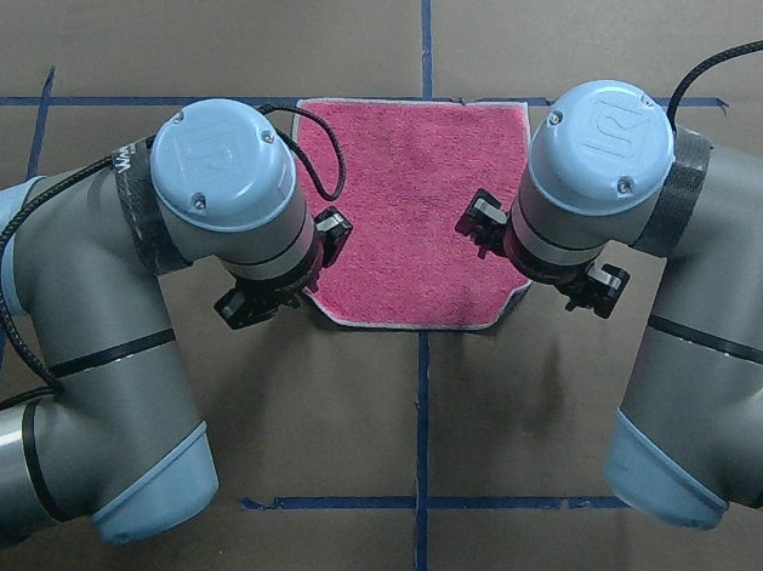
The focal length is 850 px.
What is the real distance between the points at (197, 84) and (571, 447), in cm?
53.1
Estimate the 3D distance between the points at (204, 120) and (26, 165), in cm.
47.1
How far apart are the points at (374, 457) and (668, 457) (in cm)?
35.5
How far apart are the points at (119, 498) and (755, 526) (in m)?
0.545
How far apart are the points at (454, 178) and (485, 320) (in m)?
0.148
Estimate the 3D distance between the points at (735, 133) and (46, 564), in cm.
77.2
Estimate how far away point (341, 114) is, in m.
0.888
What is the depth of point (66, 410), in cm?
48.9
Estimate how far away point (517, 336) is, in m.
0.813
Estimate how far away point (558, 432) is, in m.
0.782
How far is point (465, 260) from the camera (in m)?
0.830
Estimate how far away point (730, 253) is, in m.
0.486
